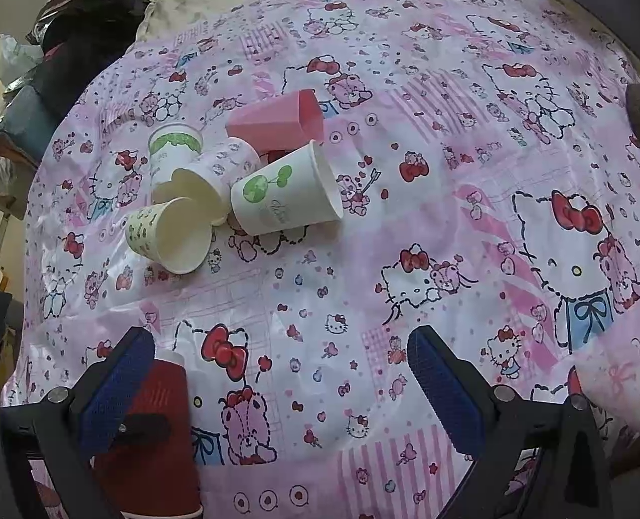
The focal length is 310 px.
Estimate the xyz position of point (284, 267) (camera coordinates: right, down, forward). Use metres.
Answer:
(-0.031, 0.007, 0.268)

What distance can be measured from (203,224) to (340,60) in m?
0.29

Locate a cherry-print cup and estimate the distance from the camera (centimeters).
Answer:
(288, 199), 23.5 centimeters

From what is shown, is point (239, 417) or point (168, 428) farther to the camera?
point (239, 417)

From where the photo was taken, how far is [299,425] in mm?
201

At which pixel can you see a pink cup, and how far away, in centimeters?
(278, 119), 27.7 centimeters

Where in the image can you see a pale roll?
[639, 400]

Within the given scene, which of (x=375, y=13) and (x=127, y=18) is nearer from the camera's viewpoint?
(x=375, y=13)

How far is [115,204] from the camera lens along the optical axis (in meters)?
0.36

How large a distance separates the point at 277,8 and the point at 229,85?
0.28 metres

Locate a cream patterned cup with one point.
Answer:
(168,234)

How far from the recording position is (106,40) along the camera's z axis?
0.70 m

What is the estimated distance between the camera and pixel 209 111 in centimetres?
39.7

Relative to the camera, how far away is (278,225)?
0.26m

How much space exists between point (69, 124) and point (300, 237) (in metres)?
0.56

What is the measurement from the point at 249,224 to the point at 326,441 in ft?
0.61

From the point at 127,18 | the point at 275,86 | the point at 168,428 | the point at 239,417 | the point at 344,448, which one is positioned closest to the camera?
the point at 168,428

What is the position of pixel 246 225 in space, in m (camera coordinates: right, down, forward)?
(-0.062, -0.029, 0.256)

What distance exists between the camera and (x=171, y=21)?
2.297ft

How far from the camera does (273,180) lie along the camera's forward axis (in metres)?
0.24

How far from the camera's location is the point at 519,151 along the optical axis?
0.775 ft
